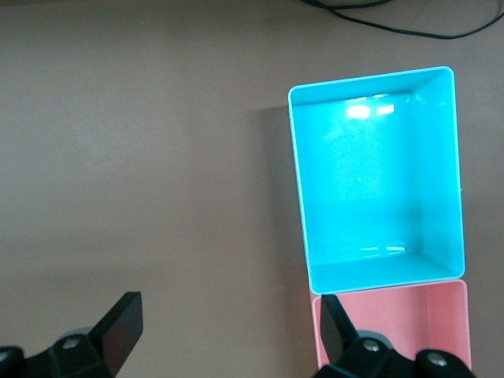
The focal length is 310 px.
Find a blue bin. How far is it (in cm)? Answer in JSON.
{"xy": [375, 137], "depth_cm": 54.1}
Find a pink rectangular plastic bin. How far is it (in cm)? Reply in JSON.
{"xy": [419, 316], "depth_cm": 56.2}
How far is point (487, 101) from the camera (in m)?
0.531
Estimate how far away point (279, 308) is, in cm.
57.6
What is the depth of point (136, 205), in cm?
56.2
